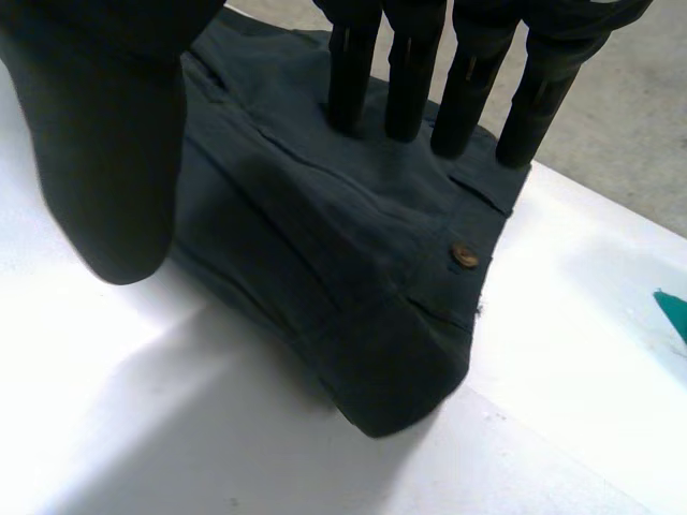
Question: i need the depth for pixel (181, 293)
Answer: Roughly 17.3 cm

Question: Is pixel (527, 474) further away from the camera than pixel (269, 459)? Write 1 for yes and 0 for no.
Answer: 1

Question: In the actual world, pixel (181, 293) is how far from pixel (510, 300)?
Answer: Roughly 19.0 cm

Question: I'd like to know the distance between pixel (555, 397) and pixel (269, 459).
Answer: Roughly 14.3 cm

